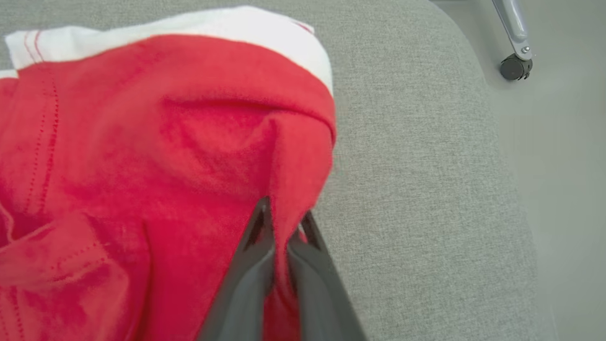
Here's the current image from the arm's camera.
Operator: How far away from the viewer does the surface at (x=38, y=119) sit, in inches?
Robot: About 4.9in from the camera.
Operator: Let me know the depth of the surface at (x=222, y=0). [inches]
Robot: Roughly 7.5in.
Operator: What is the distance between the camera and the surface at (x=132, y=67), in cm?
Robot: Roughly 13.7cm.
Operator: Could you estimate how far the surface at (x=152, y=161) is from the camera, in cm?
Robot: The camera is 12.9cm from the surface at (x=152, y=161).
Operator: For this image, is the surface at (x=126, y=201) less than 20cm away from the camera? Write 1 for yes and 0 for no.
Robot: 1
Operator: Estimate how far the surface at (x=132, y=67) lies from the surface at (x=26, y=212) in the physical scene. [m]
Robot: Looks like 0.080m.
